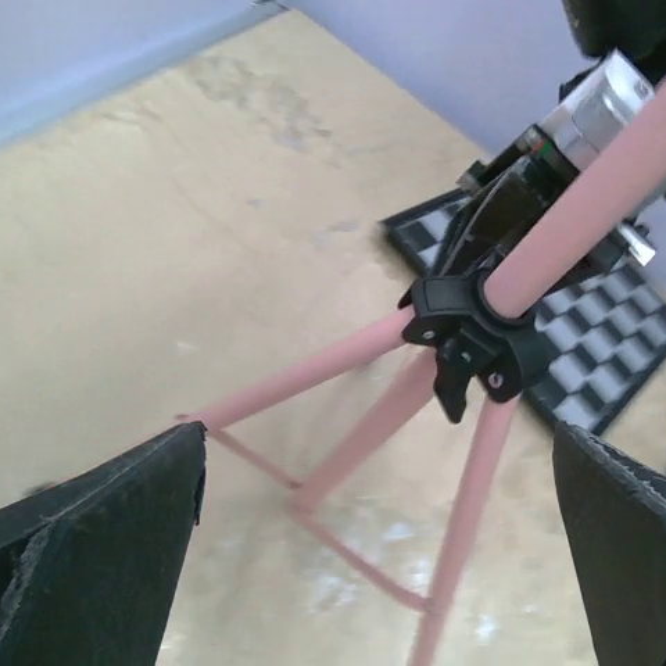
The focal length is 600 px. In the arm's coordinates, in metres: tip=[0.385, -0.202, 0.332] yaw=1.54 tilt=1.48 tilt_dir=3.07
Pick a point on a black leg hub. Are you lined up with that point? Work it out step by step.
Black leg hub: pixel (491, 347)
Spot straight below the gripper: (189, 640)
Error right in the image ≈ 0.054 m
Error up in the image ≈ 0.059 m
Image right, in the arm's axes = (cos(yaw), sin(yaw)) = (cos(1.54), sin(1.54)) = (0.031, 1.000)
Image up, in the arm's axes = (-sin(yaw), cos(yaw)) = (-1.000, 0.031)
Move = error right × image right + error up × image up = 0.054 × (0.031, 1.000) + 0.059 × (-1.000, 0.031) = (-0.057, 0.056) m
Goal = tip + move = (0.385, -0.202) + (-0.057, 0.056) = (0.328, -0.146) m
Distance to move = √((-0.057)² + 0.056²) = 0.080 m
Lined up (within 0.02 m)? 0.080 ≥ 0.02, so no
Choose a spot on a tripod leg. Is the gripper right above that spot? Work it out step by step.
Tripod leg: pixel (496, 419)
Spot straight below the gripper: (189, 640)
Error right in the image ≈ 0.072 m
Error up in the image ≈ 0.046 m
Image right, in the arm's axes = (cos(yaw), sin(yaw)) = (cos(1.54), sin(1.54)) = (0.031, 1.000)
Image up, in the arm's axes = (-sin(yaw), cos(yaw)) = (-1.000, 0.031)
Move = error right × image right + error up × image up = 0.072 × (0.031, 1.000) + 0.046 × (-1.000, 0.031) = (-0.044, 0.073) m
Goal = tip + move = (0.385, -0.202) + (-0.044, 0.073) = (0.341, -0.129) m
Distance to move = √((-0.044)² + 0.073²) = 0.085 m
Lined up (within 0.02 m)? 0.085 ≥ 0.02, so no
